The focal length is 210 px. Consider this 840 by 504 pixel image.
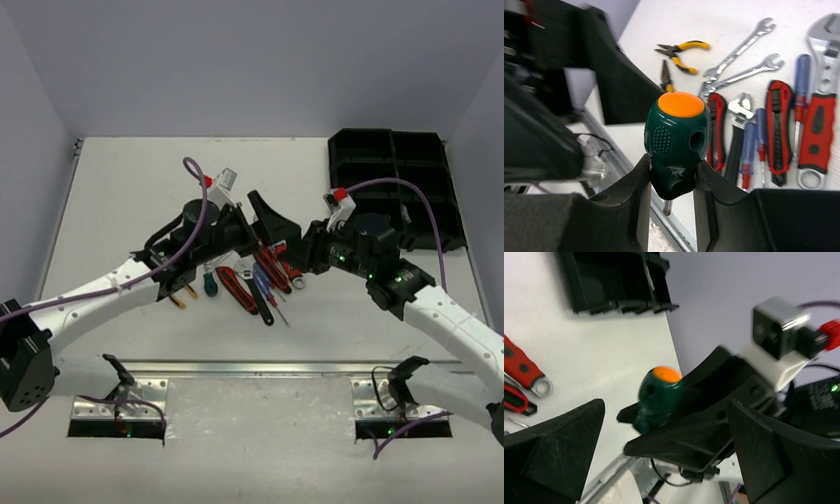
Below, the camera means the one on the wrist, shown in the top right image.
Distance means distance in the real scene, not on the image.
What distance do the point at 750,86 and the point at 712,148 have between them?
0.125 m

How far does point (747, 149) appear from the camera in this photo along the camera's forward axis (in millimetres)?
322

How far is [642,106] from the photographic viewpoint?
0.534 feet

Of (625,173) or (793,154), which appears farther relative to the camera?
(625,173)

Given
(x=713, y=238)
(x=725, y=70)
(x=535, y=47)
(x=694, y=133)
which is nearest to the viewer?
(x=713, y=238)

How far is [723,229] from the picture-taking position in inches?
2.15

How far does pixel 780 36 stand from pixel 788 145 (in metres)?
0.188

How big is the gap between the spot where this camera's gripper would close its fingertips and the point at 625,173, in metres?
0.375

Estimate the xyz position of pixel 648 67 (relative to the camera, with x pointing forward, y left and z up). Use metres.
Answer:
(0.541, 0.069, 0.157)

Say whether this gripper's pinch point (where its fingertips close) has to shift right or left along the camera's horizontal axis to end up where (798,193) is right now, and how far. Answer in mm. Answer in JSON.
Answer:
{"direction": "right", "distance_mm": 23}

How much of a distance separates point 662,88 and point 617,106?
0.304 metres

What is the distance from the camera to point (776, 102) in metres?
0.306

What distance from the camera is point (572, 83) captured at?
0.687 m

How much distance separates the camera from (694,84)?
0.432 meters

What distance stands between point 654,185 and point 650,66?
1.506 feet

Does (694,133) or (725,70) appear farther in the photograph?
(725,70)

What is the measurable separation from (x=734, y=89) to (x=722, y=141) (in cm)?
9.9

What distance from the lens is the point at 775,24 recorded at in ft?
1.165

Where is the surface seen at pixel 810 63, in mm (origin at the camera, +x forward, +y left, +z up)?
(300, -199, 94)

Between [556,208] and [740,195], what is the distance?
0.202 feet

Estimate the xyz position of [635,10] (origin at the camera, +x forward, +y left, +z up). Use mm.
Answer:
(655, 125, 374)

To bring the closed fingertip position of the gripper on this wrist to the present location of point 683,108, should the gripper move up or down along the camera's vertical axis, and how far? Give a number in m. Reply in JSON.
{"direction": "up", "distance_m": 0.032}

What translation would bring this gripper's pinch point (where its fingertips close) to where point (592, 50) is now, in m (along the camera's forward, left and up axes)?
(0.021, 0.066, 0.087)

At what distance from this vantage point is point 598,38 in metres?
0.165

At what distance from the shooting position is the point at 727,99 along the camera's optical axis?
1.234 feet

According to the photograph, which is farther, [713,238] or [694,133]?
[694,133]

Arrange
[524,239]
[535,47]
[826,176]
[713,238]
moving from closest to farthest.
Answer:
[524,239] < [713,238] < [535,47] < [826,176]
